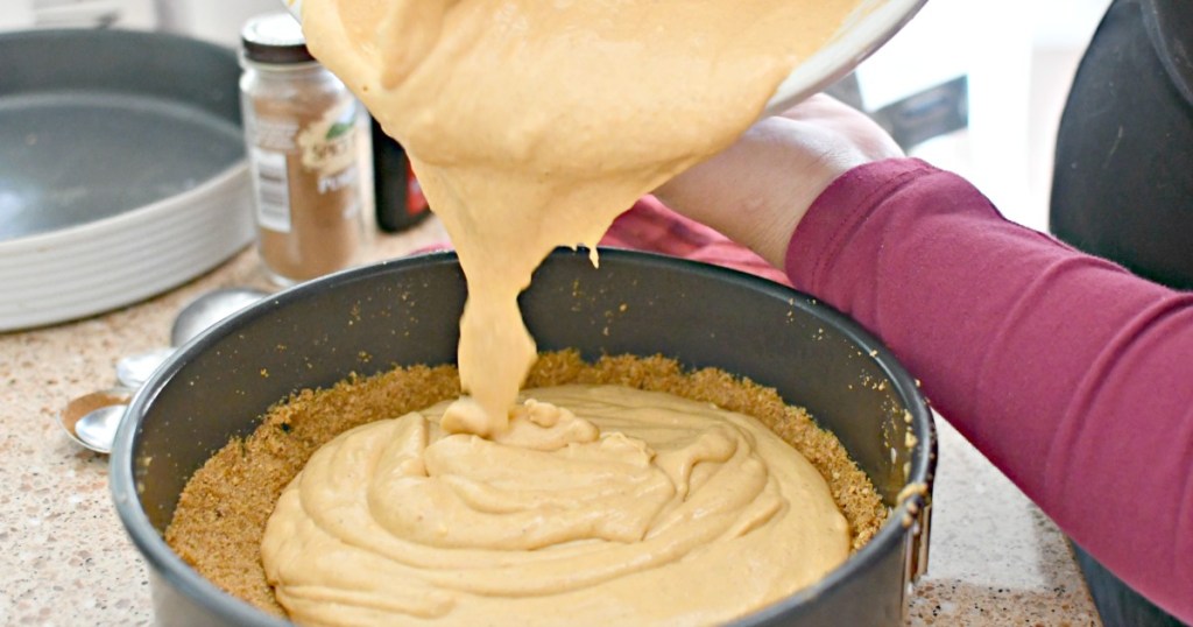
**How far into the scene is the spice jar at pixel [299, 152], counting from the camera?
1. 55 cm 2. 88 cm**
2

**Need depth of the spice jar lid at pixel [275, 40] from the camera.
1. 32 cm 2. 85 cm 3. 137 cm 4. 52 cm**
2

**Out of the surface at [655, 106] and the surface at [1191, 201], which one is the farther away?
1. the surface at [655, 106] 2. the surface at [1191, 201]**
2

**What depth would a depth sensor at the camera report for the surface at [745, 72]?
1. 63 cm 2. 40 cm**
1

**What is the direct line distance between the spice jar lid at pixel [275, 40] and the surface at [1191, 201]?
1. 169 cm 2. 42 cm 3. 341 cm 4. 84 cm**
2

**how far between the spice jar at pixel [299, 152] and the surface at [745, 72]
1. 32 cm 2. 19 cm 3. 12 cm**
1

